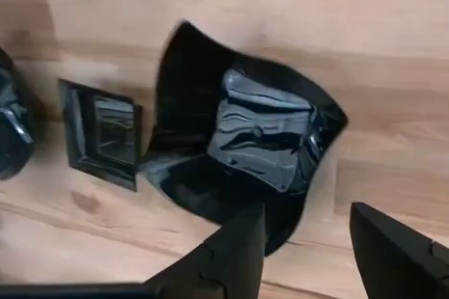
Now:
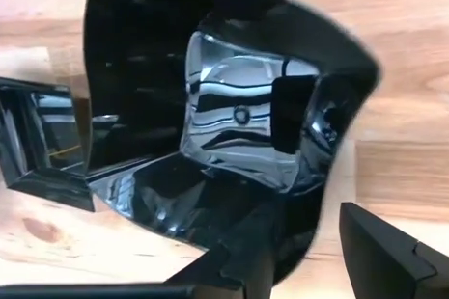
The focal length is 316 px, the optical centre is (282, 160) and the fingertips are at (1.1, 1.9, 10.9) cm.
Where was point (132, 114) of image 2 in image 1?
[179, 123]
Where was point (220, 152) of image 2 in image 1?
[238, 157]
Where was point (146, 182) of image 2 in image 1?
[182, 174]
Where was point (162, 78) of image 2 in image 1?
[205, 101]
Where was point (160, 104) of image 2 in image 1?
[201, 119]
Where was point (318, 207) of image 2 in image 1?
[303, 205]
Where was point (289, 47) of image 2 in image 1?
[294, 90]
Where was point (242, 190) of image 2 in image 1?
[251, 187]
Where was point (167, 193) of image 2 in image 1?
[198, 182]
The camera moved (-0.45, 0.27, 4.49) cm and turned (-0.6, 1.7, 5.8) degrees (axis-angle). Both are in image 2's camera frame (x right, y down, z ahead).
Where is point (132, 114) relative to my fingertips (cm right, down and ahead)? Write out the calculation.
Match in image 1: (179, 123)
Lens distortion: small
Corrected for the turn = (179, 123) rotated by (0.6, -1.7, -5.8) degrees = (165, 130)
Shift in x = 165 - 132 = 33 px
Pixels from centre = 165 - 282 = -117 px
Depth = (focal length * move right - pixels from centre * move ahead) / shift = (316 * (-0.45) - (-117) * 4.49) / 33 = (-142.2 - (-525.33)) / 33 = 383.13 / 33 = 11.6 cm
Right of the camera = (x - centre x) * depth / focal length = (132 - 282) * 11.6 / 316 = -5.5 cm
Down from the camera = (y - centre y) * depth / focal length = (114 - 160) * 11.6 / 316 = -1.7 cm
From the fingertips = (right, down, depth) - fingertips = (-5.5, -1.7, 11.6) - (1.1, 1.9, 10.9) = (-6.6, -3.6, 0.7) cm
Between the fingers? no
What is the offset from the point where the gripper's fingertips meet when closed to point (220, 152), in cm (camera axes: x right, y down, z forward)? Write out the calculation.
Match in image 1: (238, 157)
Lens distortion: small
Corrected for the turn = (238, 157) rotated by (0.6, -1.7, -5.8) degrees = (228, 159)
Shift in x = 228 - 220 = 8 px, too small to triangulate
Depth by eye ≈ 12.2 cm
Right of the camera = (x - centre x) * depth / focal length = (220 - 282) * 12.2 / 316 = -2.4 cm
Down from the camera = (y - centre y) * depth / focal length = (152 - 160) * 12.2 / 316 = -0.3 cm
From the fingertips = (right, down, depth) - fingertips = (-2.4, -0.3, 12.2) - (1.1, 1.9, 10.9) = (-3.5, -2.2, 1.3) cm
Between the fingers? no
